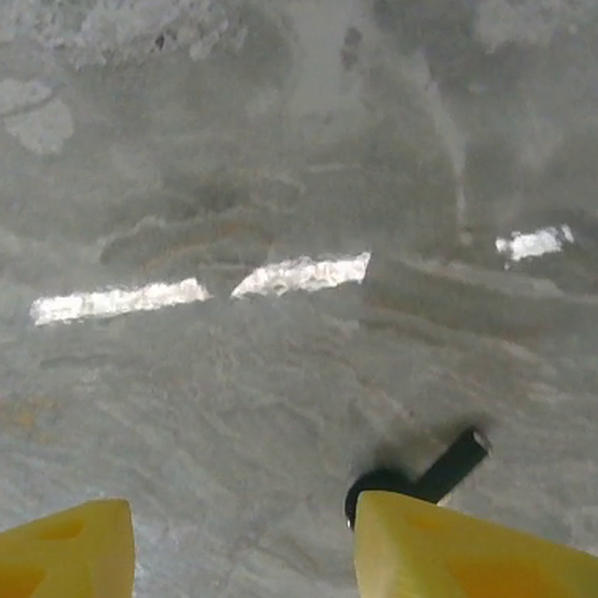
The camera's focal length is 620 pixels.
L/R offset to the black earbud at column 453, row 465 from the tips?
1.6 in to the right
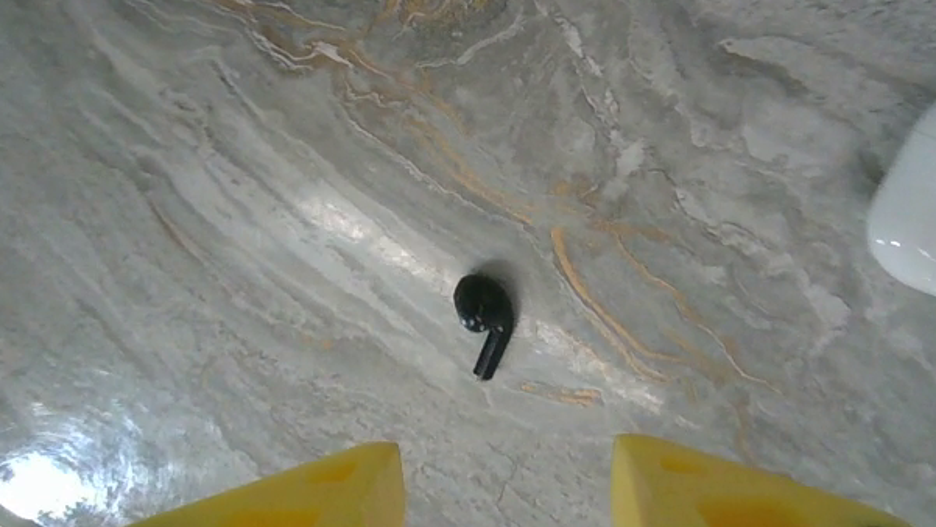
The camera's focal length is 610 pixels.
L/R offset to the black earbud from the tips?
0.2 in to the left
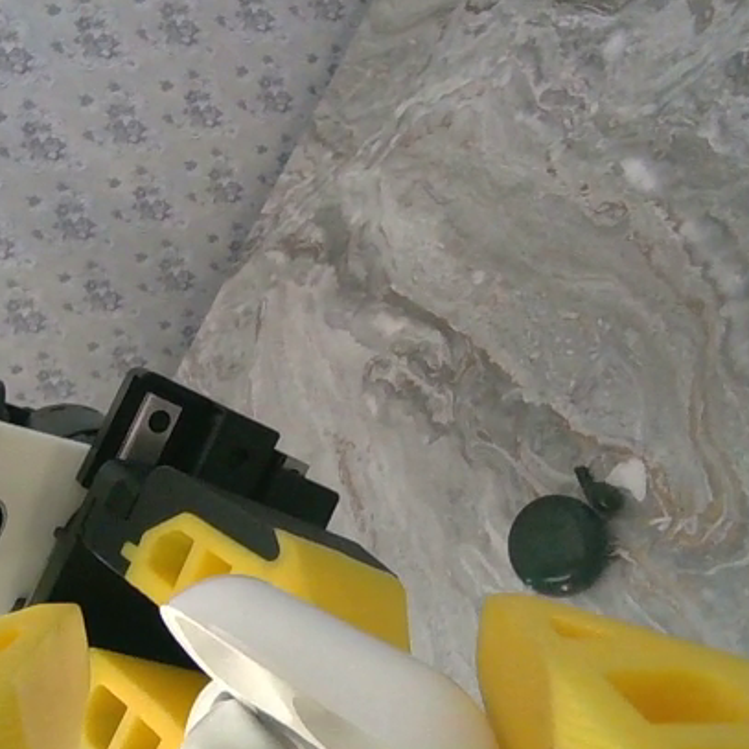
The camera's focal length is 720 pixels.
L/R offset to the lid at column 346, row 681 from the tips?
0.3 in to the right
